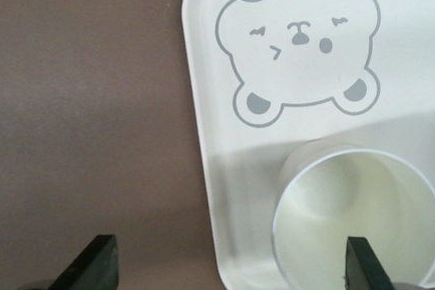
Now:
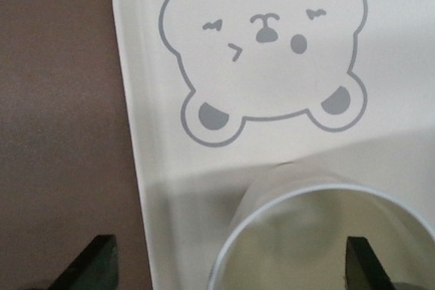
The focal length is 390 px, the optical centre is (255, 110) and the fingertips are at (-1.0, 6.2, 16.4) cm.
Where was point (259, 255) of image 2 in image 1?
[294, 212]
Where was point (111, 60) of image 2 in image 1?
[177, 60]
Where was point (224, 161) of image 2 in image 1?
[267, 138]
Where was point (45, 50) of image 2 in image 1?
[125, 52]
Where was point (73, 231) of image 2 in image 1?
[147, 194]
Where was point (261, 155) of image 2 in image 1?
[296, 133]
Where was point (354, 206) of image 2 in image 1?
[371, 174]
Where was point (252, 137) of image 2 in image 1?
[289, 120]
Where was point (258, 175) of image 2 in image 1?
[294, 149]
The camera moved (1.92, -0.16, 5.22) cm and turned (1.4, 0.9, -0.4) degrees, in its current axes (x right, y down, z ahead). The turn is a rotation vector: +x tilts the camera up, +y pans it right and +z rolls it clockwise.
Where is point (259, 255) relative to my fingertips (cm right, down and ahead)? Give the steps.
Match in image 1: (294, 212)
Lens distortion: small
With the camera's turn undone = (294, 212) rotated by (-1.4, -0.9, 0.4) degrees = (287, 222)
Disparity in y = 222 − 255 = -33 px
Pixels from centre = 222 − 110 = 112 px
Depth = (focal length × move down − pixels from centre × move ahead) / disparity = (390 × (-0.16) − 112 × 5.22) / (-33) = (-62.4 − 584.64) / (-33) = -647.04 / (-33) = 19.6 cm
Right of the camera = (x − centre x) × depth / focal length = (259 − 255) × 19.6 / 390 = 0.2 cm
Down from the camera = (y − centre y) × depth / focal length = (255 − 110) × 19.6 / 390 = 7.3 cm
Offset = (right, down, depth) − fingertips = (0.2, 7.3, 19.6) − (-1.0, 6.2, 16.4) = (1.2, 1.1, 3.2) cm
Between the fingers? no
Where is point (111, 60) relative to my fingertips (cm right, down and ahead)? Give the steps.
Match in image 1: (177, 60)
Lens distortion: small
With the camera's turn undone = (177, 60) rotated by (-1.4, -0.9, 0.4) degrees = (171, 69)
Disparity in x = 171 − 111 = 60 px
Pixels from centre = 171 − 255 = -84 px
Depth = (focal length × move right − pixels from centre × move ahead) / disparity = (390 × 1.92 − (-84) × 5.22) / 60 = (748.8 − (-438.48)) / 60 = 1187.28 / 60 = 19.8 cm
Right of the camera = (x − centre x) × depth / focal length = (111 − 255) × 19.8 / 390 = -7.3 cm
Down from the camera = (y − centre y) × depth / focal length = (60 − 110) × 19.8 / 390 = -2.5 cm
Offset = (right, down, depth) − fingertips = (-7.3, -2.5, 19.8) − (-1.0, 6.2, 16.4) = (-6.3, -8.7, 3.4) cm
Between the fingers? no
